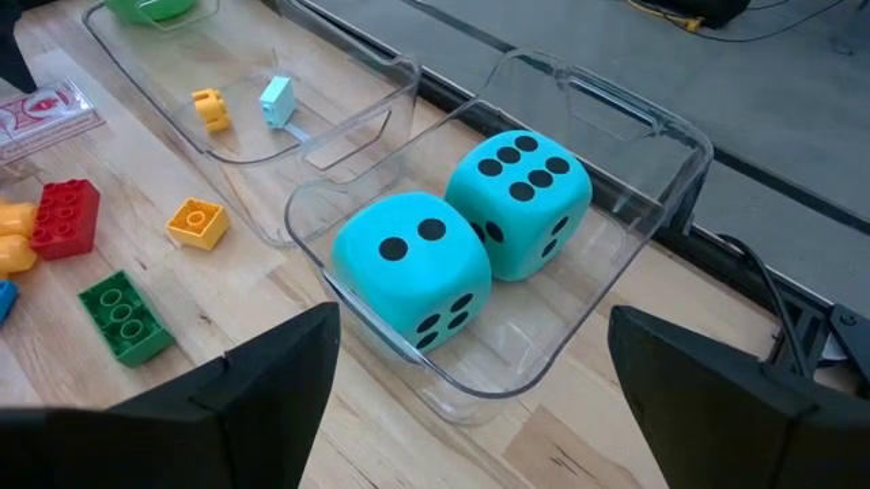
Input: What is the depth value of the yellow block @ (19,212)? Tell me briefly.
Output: Around 335 mm.
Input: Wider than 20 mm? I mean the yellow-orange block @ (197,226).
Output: Yes
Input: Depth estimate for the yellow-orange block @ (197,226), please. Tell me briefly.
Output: It's 343 mm away.
